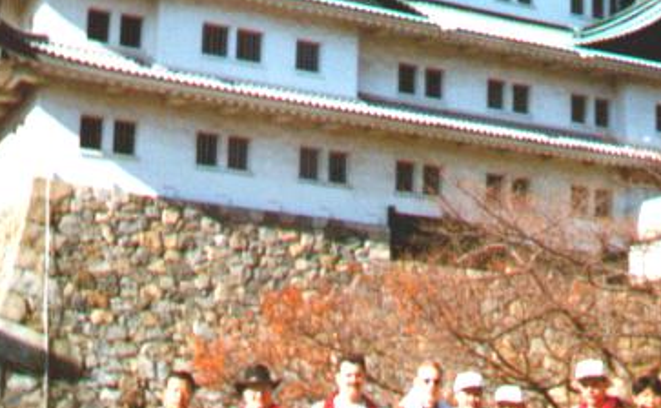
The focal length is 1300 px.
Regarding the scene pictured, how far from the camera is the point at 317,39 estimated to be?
87.5 feet

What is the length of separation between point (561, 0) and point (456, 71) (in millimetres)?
5004

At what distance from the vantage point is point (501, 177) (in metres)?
27.2

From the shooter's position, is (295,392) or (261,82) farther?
(261,82)

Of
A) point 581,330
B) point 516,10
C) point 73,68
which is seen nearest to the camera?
point 581,330

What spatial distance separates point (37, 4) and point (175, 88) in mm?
3691

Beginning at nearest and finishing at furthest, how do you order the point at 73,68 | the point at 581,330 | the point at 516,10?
the point at 581,330 → the point at 73,68 → the point at 516,10

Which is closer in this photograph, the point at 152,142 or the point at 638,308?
the point at 638,308

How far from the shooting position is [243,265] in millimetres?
24682

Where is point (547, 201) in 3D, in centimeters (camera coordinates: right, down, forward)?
(433, -5, 2572)

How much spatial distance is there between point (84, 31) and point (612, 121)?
40.3 ft

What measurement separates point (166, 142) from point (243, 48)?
2743 millimetres

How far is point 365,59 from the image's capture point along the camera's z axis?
91.3 feet

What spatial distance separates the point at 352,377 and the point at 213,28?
18224 millimetres

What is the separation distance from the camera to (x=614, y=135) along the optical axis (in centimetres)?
2956

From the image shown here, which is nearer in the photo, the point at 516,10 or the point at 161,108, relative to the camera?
the point at 161,108

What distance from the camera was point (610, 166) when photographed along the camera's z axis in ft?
92.0

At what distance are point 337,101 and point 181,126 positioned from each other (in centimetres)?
319

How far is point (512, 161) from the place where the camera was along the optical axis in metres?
27.4

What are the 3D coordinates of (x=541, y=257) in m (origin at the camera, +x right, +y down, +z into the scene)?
(3.60, 0.92, 21.95)

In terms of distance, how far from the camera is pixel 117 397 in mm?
22839

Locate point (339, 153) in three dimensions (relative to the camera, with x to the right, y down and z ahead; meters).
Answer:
(0.19, -1.01, 26.25)

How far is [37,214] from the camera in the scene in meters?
23.3
